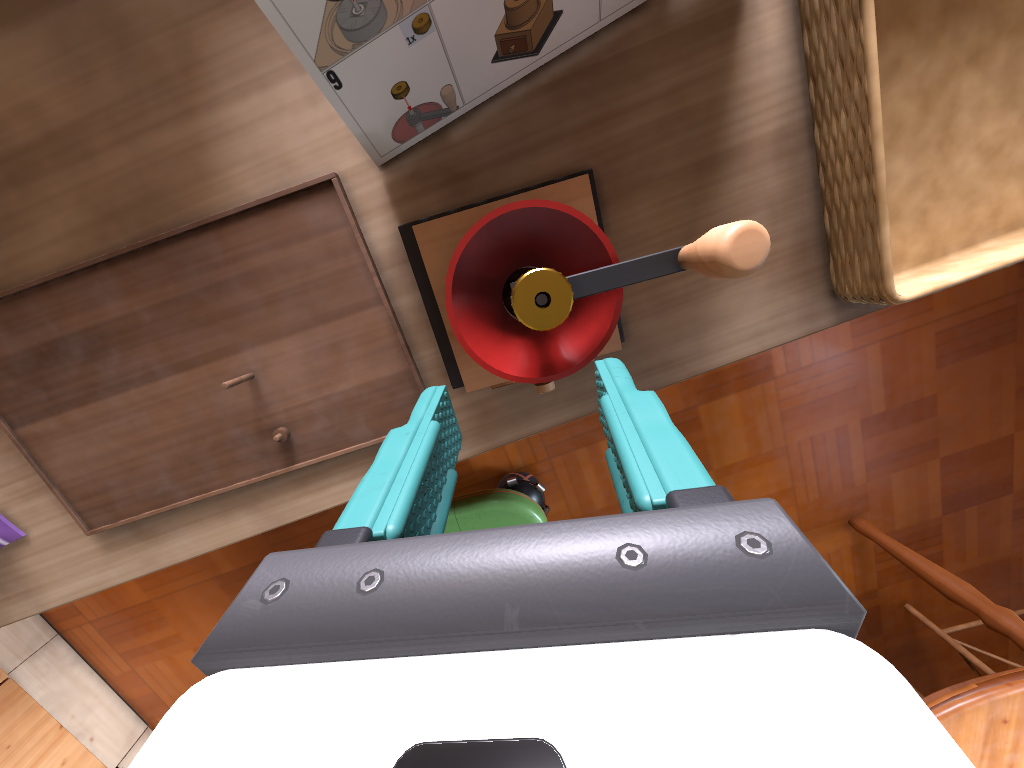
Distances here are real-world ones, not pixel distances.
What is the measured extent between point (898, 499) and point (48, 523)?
2450 millimetres

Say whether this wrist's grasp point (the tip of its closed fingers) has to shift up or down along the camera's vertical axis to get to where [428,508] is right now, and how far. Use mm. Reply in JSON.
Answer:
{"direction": "down", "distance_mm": 31}

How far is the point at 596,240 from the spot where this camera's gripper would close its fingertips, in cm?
12.6

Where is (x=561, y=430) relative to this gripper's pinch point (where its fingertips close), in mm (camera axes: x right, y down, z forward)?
(179, 166, 1198)

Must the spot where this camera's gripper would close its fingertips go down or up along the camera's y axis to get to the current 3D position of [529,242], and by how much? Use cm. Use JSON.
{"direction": "up", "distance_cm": 10.0}

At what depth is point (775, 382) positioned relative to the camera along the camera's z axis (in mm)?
1331

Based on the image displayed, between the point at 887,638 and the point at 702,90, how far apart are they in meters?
2.54

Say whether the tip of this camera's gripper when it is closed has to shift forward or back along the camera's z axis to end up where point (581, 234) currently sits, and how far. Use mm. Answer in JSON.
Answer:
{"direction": "forward", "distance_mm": 70}

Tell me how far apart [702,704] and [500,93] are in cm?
47.6

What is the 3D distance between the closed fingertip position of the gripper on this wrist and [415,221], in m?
0.32

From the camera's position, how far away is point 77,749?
1.42 metres

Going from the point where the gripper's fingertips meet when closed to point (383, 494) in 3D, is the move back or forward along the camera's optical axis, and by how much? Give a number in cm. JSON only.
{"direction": "back", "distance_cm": 5.8}

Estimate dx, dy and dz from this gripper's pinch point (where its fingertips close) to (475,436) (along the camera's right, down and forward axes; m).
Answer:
(-0.053, 0.062, 0.327)

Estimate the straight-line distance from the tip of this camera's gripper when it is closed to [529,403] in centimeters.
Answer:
31.8

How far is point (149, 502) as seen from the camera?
480mm

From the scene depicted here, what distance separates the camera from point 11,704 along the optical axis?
131.4 cm

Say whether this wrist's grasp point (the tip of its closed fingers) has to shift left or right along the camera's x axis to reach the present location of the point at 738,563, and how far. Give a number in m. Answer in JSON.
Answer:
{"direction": "right", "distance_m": 0.027}

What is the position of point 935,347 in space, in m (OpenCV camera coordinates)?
(1.537, -0.132, 1.318)

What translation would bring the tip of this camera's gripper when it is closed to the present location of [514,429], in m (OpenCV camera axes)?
(-0.002, 0.053, 0.326)

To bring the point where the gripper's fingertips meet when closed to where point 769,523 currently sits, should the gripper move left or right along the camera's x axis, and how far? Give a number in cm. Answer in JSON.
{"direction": "right", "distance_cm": 3.5}
